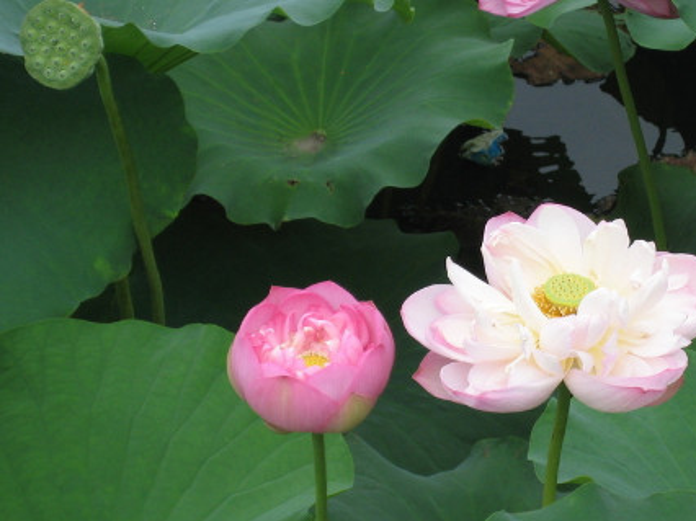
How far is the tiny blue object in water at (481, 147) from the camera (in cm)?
445.8
